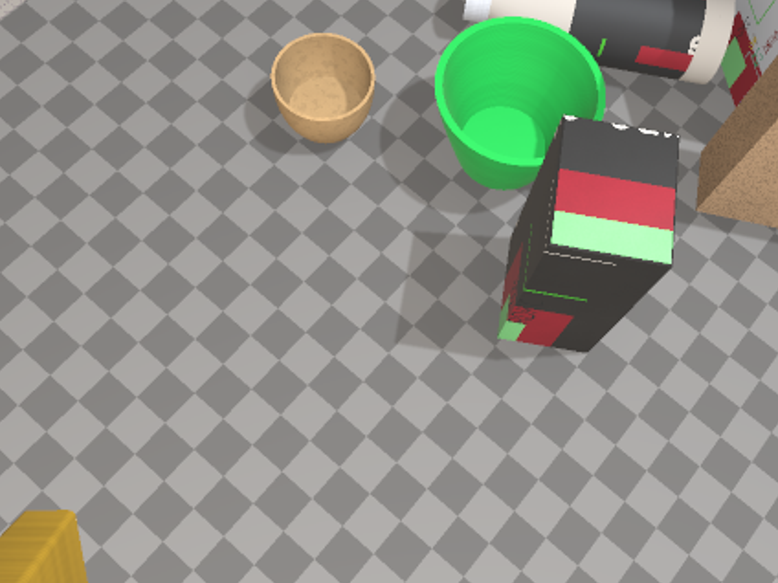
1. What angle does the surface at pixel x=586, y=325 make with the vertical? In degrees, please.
0
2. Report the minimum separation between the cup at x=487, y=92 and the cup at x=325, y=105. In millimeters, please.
33
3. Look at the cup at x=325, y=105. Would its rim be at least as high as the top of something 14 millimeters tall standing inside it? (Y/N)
Y.
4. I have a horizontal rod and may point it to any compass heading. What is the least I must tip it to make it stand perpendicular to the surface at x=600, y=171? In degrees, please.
90
